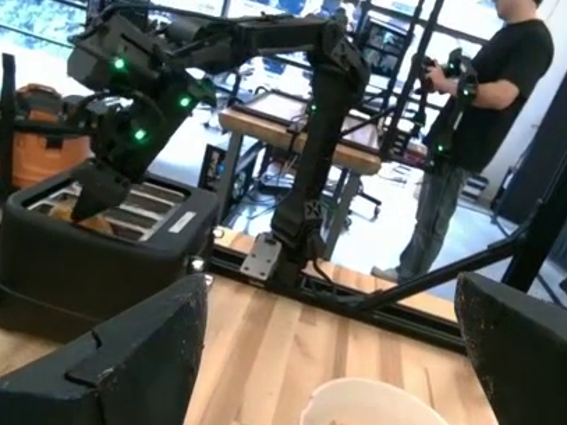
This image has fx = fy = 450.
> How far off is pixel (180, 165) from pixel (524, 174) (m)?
3.60 meters
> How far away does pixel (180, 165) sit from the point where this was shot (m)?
3.69 meters
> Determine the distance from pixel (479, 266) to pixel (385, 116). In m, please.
1.84 meters
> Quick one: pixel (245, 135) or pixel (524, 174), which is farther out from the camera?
pixel (524, 174)
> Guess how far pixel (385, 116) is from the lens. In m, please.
2.48 meters
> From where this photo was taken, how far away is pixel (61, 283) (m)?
0.53 meters
